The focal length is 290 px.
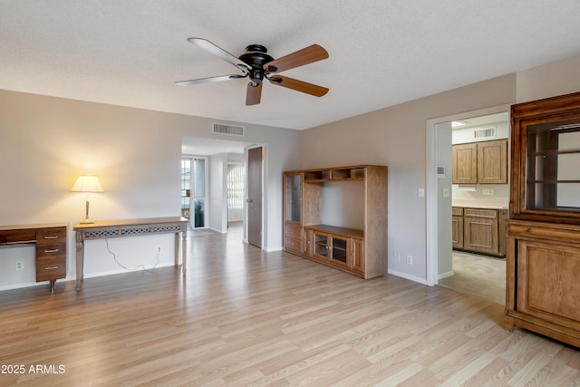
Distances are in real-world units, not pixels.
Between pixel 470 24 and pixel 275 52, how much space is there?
4.91 feet

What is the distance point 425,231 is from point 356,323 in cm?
173

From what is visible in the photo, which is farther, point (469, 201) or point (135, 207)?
point (469, 201)

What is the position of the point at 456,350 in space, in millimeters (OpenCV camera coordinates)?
(1314, 1239, 2271)

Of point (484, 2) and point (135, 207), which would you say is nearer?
point (484, 2)

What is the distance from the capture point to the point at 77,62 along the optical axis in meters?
2.72

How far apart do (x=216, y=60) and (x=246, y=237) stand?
4.52 m

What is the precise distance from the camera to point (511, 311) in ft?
8.41

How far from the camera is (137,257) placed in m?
4.35

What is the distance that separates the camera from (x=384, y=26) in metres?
2.12

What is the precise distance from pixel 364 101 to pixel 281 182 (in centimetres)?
244

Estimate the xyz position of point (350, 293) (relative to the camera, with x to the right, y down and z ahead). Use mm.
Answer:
(723, 1196, 3447)

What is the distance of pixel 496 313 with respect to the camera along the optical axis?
2922 mm

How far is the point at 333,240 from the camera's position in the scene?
177 inches

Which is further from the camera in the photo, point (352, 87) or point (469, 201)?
point (469, 201)

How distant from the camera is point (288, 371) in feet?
6.61

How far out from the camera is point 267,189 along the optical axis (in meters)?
5.65

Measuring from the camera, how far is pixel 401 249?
13.4ft

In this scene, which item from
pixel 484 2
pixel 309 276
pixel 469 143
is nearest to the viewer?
pixel 484 2

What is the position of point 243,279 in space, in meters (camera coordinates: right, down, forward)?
(-0.64, 1.18, 3.93)

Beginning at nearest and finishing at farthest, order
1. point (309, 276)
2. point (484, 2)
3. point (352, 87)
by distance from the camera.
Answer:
point (484, 2) → point (352, 87) → point (309, 276)

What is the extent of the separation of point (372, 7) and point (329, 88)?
155cm

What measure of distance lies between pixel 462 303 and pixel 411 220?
3.79 feet
